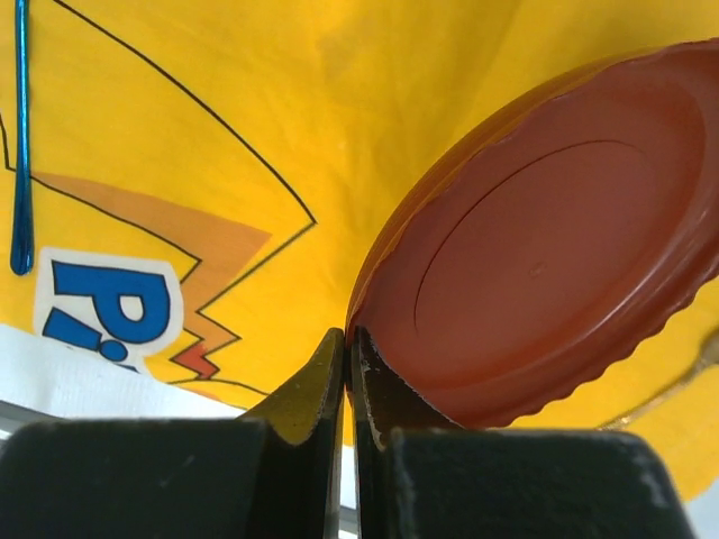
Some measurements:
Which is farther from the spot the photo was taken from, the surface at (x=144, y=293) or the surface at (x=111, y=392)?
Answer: the surface at (x=111, y=392)
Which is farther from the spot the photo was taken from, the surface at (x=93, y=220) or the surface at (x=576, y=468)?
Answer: the surface at (x=93, y=220)
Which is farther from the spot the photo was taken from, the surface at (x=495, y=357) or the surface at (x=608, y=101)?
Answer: the surface at (x=495, y=357)
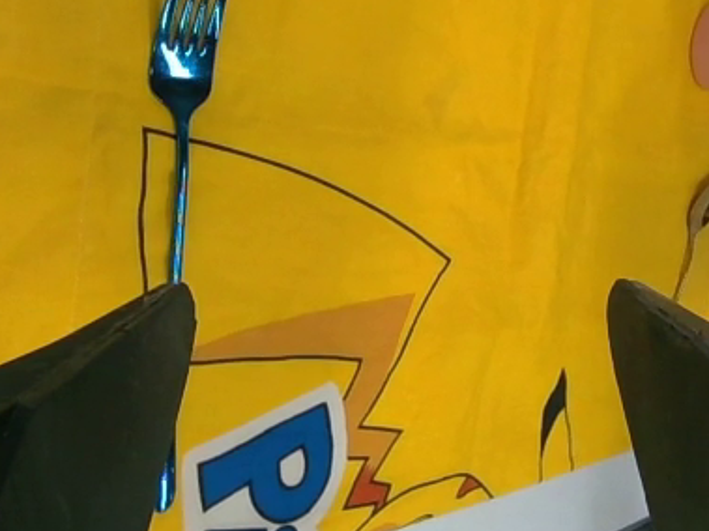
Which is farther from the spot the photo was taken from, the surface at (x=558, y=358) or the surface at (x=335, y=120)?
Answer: the surface at (x=558, y=358)
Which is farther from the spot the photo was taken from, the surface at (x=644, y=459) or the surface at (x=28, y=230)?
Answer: the surface at (x=28, y=230)
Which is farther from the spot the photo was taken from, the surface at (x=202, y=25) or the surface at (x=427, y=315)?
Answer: the surface at (x=427, y=315)
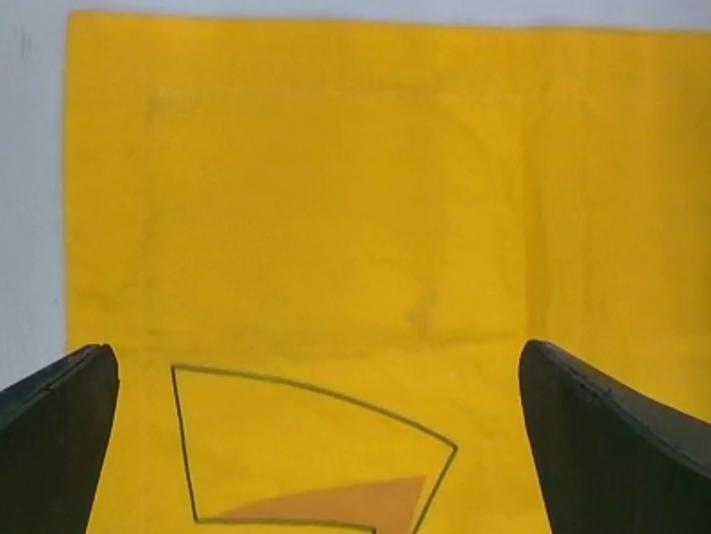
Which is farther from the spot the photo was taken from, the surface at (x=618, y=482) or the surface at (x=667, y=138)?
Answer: the surface at (x=667, y=138)
